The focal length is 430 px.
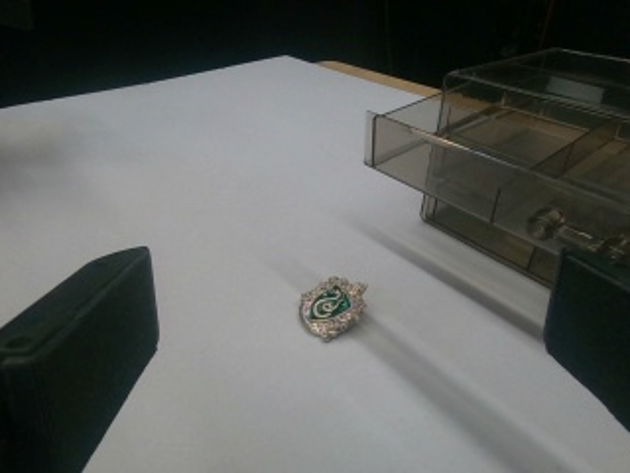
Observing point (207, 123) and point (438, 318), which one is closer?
point (438, 318)

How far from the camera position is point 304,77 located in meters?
0.63

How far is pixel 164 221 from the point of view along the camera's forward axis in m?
0.31

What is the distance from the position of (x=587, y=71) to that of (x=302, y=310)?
26.1 cm

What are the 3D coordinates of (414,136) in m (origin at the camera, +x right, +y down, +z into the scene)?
(0.046, -0.047, 0.201)

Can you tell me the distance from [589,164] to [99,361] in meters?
0.24

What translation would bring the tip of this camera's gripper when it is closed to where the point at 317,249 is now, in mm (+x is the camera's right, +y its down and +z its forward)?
(-4, 2, 173)

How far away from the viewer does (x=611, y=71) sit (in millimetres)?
295

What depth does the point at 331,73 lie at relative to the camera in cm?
65.3

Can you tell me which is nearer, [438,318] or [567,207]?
[567,207]

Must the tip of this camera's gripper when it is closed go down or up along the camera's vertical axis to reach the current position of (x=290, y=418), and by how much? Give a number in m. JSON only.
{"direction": "down", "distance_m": 0.073}

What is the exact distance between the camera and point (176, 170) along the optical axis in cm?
37.7

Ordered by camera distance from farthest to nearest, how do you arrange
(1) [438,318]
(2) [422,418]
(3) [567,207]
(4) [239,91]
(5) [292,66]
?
(5) [292,66] → (4) [239,91] → (1) [438,318] → (2) [422,418] → (3) [567,207]

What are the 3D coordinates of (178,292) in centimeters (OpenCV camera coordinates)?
(-8.0, 3.3, 24.9)

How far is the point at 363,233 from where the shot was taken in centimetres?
30.1

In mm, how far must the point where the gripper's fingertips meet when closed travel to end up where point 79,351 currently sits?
65

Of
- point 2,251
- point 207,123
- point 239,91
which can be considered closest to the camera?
point 2,251

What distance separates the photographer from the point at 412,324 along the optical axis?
0.763 feet

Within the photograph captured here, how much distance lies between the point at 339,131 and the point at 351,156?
0.07 metres

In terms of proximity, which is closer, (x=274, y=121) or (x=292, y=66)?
(x=274, y=121)

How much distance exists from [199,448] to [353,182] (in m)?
0.24

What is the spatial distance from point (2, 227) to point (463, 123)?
32.1cm

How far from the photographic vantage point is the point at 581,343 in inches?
3.23

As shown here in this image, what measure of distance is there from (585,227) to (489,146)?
0.338 feet

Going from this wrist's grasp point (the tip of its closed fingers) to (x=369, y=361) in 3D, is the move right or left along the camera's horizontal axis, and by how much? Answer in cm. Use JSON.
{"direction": "right", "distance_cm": 2.1}

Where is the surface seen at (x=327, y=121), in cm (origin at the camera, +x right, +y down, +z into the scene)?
(1.4, -13.0, 48.4)

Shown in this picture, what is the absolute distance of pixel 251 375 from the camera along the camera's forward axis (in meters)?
0.20
